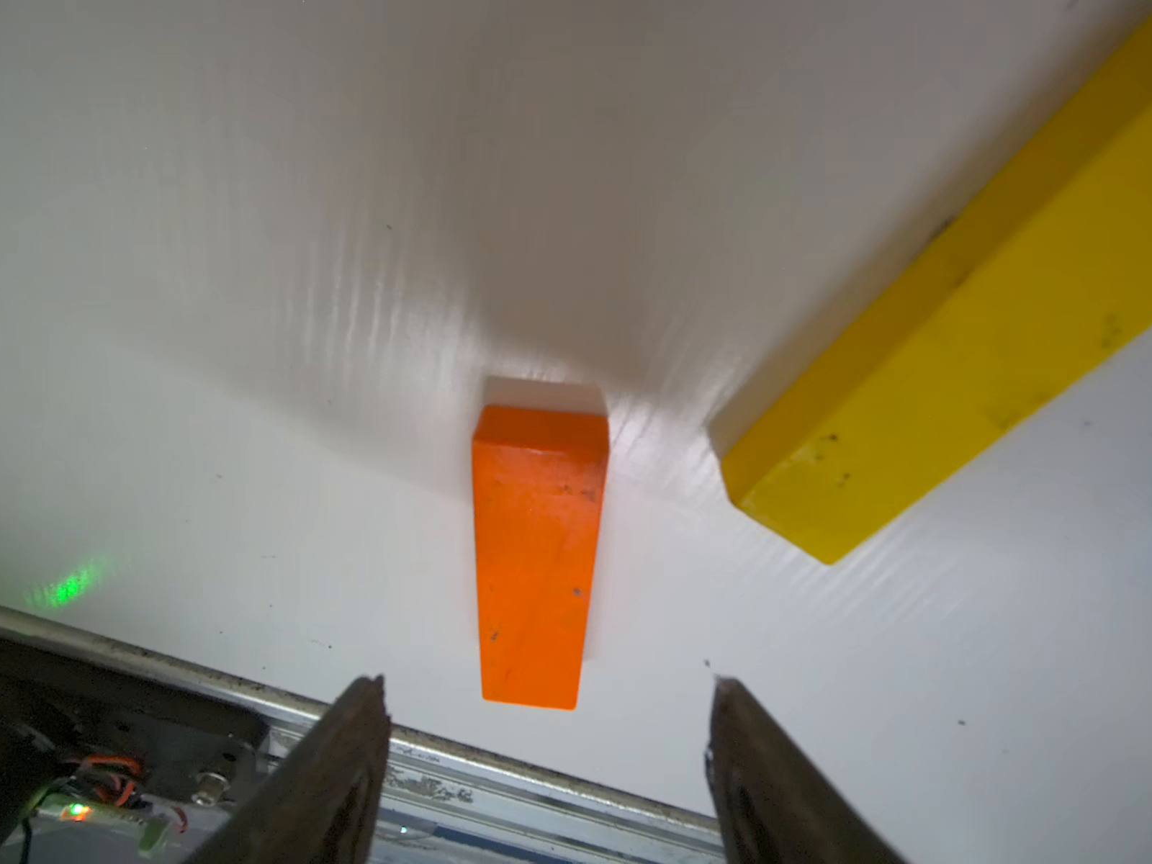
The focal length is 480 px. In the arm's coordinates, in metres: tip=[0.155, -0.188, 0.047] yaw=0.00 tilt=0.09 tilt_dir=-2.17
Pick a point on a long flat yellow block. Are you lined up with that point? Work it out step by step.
Long flat yellow block: pixel (979, 299)
Where the gripper would land: (552, 593)
Error right in the image ~ 0.066 m
Error up in the image ~ 0.070 m
Image right, in the arm's axes = (cos(yaw), sin(yaw)) = (cos(0.00), sin(0.00)) = (1.000, 0.000)
Image up, in the arm's axes = (-sin(yaw), cos(yaw)) = (0.000, 1.000)
Move = error right * image right + error up * image up = 0.066 * (1.000, 0.000) + 0.070 * (0.000, 1.000) = (0.066, 0.070) m
Goal = tip + move = (0.155, -0.188) + (0.066, 0.070) = (0.221, -0.118) m
Distance to move = sqrt(0.066**2 + 0.070**2) = 0.096 m
Lined up (within 0.02 m)? 0.096 >= 0.02, so no
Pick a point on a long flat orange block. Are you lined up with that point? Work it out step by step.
Long flat orange block: pixel (535, 552)
Where the gripper would land: (552, 593)
Error right in the image ~ -0.005 m
Error up in the image ~ 0.013 m
Image right, in the arm's axes = (cos(yaw), sin(yaw)) = (cos(0.00), sin(0.00)) = (1.000, 0.000)
Image up, in the arm's axes = (-sin(yaw), cos(yaw)) = (0.000, 1.000)
Move = error right * image right + error up * image up = -0.005 * (1.000, 0.000) + 0.013 * (0.000, 1.000) = (-0.005, 0.013) m
Goal = tip + move = (0.155, -0.188) + (-0.005, 0.013) = (0.150, -0.175) m
Distance to move = sqrt((-0.005)**2 + 0.013**2) = 0.014 m
Lined up (within 0.02 m)? 0.014 < 0.02, so yes
